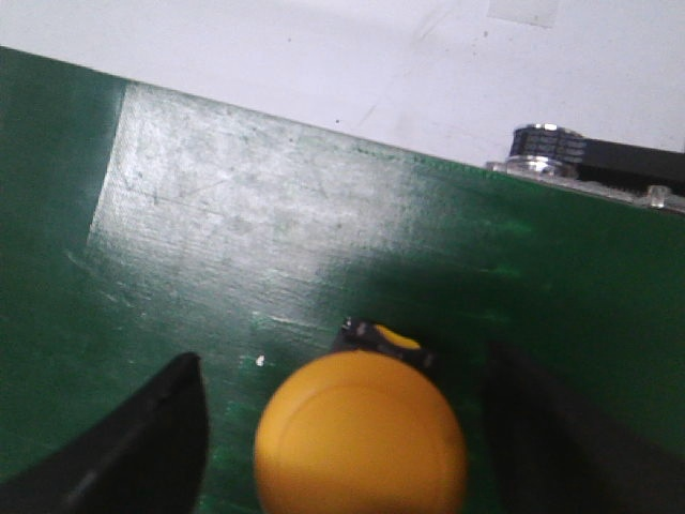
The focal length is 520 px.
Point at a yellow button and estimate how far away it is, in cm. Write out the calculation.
Position in the image: (360, 436)
Endpoints: (257, 432), (460, 432)
Apparent size = 460 − 257 = 203 px
Real size ≈ 3.9 cm
Distance = focal length × real size ÷ apparent size = 520 × 3.9 ÷ 203 = 10.0 cm
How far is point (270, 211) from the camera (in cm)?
17.4
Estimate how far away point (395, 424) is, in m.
0.10
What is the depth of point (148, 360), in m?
0.17
